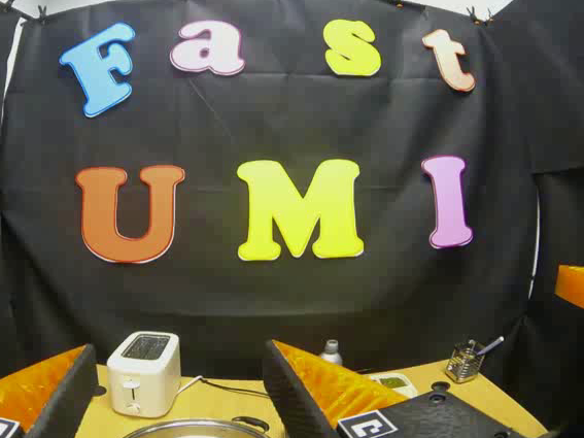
Question: What's the distance from my viewpoint to pixel 33,14?
Answer: About 81.9cm

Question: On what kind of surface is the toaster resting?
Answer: A light wood-coloured tabletop.

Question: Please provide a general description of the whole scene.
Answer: A light wood-coloured table holding a white toaster and several other kitchen-type items stands before a black fabric backdrop. Large, colourful letters on the backdrop spell "Fast UMI" in two rows. Black and orange gripper fingers, some bearing black-and-white markers, extend into the lower part of the view.

Question: Camera-to-white toaster at 144,373 range?
Answer: About 48.6cm

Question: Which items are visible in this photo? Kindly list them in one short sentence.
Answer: The photo shows colourful cut-out letters, a white toaster, a round metal-rimmed item, a bottle, a dark metallic holder with a utensil in it, and black and orange gripper fingers.

